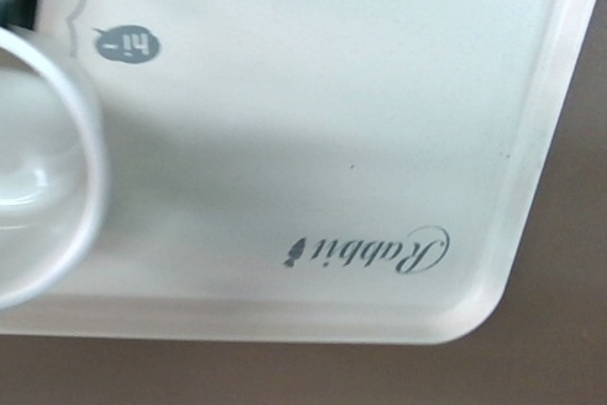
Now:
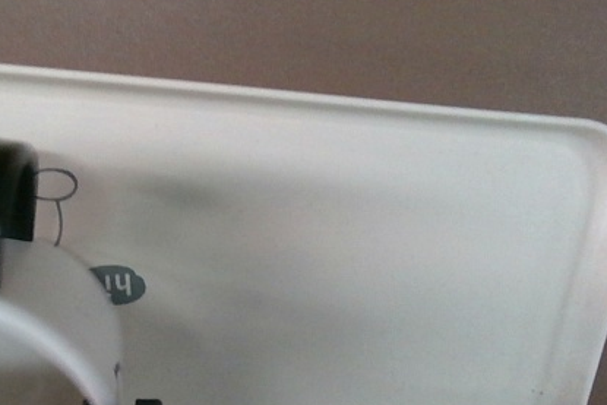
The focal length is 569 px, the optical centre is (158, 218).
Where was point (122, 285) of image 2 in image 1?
[139, 45]
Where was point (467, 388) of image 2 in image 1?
[443, 149]
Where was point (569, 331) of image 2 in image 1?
[535, 95]
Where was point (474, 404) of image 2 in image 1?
[449, 165]
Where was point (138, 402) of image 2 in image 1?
on the gripper
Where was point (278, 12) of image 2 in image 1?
out of view
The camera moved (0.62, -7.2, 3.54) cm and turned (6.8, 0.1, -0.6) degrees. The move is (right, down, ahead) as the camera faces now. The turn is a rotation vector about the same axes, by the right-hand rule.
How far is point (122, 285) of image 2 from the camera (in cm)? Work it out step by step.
Same point in image 1: (139, 45)
Lens distortion: small
Corrected for the turn = (139, 45) rotated by (-6.8, -0.1, 0.6) degrees = (140, 116)
Disparity in y = 116 − 285 = -169 px
Pixels from centre = 116 − 218 = -102 px
Depth = (focal length × move down − pixels from centre × move ahead) / disparity = (569 × (-7.2) − (-102) × 3.54) / (-169) = (-4096.8 − (-361.08)) / (-169) = -3735.72 / (-169) = 22.1 cm
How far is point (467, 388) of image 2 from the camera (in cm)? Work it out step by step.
Same point in image 1: (443, 149)
Lens distortion: small
Corrected for the turn = (443, 149) rotated by (-6.8, -0.1, 0.6) degrees = (440, 220)
Disparity in y = 220 − 388 = -168 px
Pixels from centre = 220 − 218 = 2 px
Depth = (focal length × move down − pixels from centre × move ahead) / disparity = (569 × (-7.2) − 2 × 3.54) / (-168) = (-4096.8 − 7.08) / (-168) = -4103.88 / (-168) = 24.4 cm
